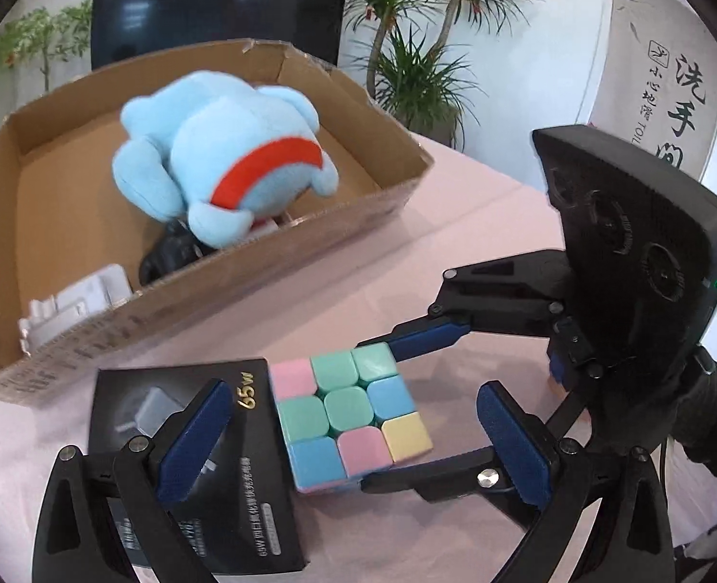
From the viewpoint of this photo, point (x=563, y=105) is 119 cm away.
From the viewpoint of this photo, point (x=444, y=183) is 44 cm away.
From the viewpoint of this photo, point (x=467, y=277) is 15 cm away.
From the viewpoint of this photo, point (x=330, y=152) is 34 cm away.
From the viewpoint of this photo, point (x=105, y=194) is 21 cm away.
From the viewpoint of this photo, point (x=186, y=294) is 16 cm away.
Seen from the camera, point (x=374, y=438) lies at a depth of 11 cm.
